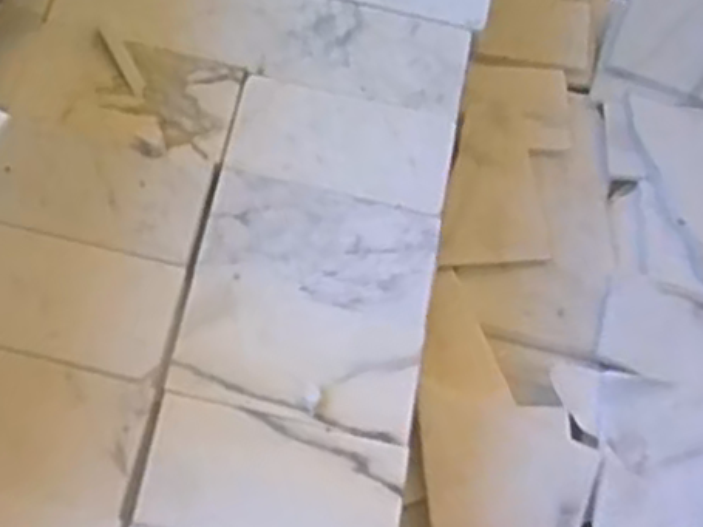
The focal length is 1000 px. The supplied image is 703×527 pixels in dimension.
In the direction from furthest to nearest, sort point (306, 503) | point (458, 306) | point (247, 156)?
point (458, 306)
point (247, 156)
point (306, 503)

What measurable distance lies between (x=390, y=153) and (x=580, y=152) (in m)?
0.233

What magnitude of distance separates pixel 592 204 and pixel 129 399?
0.420 meters

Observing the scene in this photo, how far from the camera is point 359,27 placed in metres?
0.719

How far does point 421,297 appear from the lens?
65.3cm

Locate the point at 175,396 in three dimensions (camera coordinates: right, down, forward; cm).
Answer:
(-10.8, 7.9, 61.1)

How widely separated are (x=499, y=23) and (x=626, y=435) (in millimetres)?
364

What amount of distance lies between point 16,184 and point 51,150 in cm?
3.3

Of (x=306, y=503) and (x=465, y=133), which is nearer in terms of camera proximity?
(x=306, y=503)

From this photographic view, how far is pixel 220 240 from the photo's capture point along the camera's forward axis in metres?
0.647

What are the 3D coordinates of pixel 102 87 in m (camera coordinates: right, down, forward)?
(-0.173, -0.122, 0.671)

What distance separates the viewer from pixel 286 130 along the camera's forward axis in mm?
683

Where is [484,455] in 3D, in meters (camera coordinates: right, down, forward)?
(0.089, 0.128, 0.712)

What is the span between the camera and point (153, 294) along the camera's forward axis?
63.2 centimetres

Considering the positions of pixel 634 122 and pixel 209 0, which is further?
pixel 634 122

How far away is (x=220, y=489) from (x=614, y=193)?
42.4cm

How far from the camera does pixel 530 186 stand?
81.7 centimetres

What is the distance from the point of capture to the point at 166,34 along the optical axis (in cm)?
68.8

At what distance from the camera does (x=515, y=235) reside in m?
0.801

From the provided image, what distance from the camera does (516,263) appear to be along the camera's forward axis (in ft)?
2.619

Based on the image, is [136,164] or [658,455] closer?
[136,164]

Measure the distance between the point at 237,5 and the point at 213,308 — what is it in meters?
0.227

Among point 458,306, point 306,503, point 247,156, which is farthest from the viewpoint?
point 458,306
